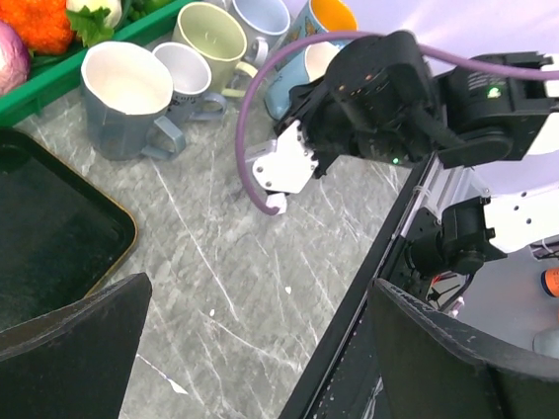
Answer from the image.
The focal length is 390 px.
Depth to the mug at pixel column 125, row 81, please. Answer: 38.8 cm
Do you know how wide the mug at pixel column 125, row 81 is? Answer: 8.2 cm
